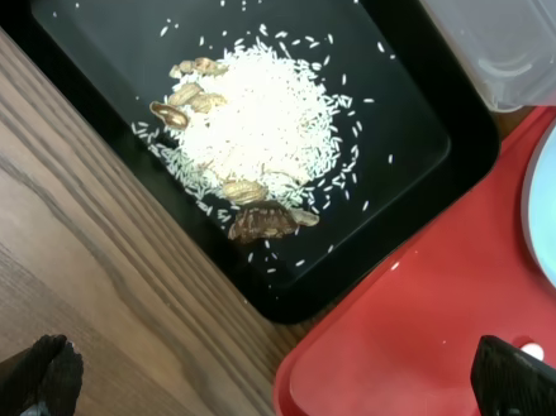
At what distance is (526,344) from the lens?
0.33 metres

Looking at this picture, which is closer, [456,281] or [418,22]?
[418,22]

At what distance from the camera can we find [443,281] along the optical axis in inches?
12.09

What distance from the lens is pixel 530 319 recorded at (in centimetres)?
32.3

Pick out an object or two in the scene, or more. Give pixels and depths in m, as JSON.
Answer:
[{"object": "black tray", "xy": [126, 60], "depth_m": 0.252}]

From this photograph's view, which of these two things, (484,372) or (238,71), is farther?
(238,71)

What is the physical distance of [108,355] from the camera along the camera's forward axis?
0.29m

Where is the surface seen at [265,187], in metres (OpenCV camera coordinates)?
(-0.008, -0.013, 0.273)

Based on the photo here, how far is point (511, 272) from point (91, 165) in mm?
312

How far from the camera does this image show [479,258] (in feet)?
1.01

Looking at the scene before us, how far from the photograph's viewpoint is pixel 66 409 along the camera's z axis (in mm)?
91

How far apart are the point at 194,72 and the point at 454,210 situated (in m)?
0.20

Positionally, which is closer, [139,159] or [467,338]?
[139,159]

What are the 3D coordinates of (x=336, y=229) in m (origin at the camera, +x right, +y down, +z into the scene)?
(0.041, 0.015, 0.289)

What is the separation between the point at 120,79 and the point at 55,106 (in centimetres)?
4.5

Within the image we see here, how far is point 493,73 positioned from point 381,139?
0.286ft

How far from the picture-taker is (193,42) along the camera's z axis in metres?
0.26

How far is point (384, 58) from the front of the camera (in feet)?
0.89
